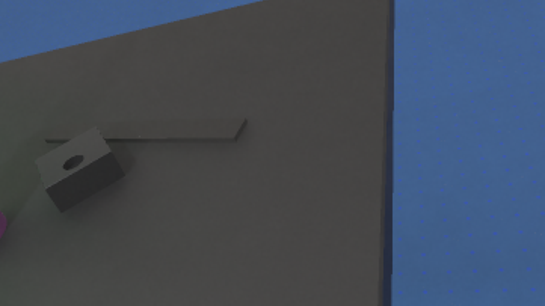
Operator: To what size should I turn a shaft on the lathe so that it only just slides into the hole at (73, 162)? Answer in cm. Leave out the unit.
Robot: 2
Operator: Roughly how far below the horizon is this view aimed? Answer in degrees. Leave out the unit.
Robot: 36
